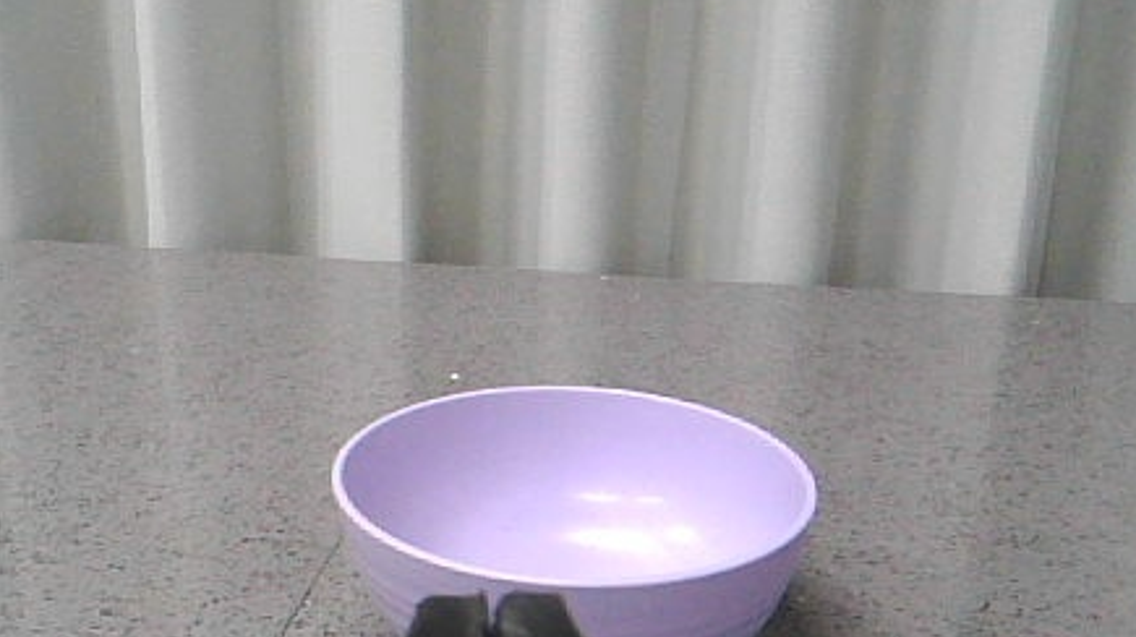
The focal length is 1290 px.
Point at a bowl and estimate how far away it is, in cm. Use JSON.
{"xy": [575, 526], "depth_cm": 41.3}
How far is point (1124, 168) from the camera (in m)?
0.77
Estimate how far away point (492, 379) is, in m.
0.60
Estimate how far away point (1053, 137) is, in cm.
73.9
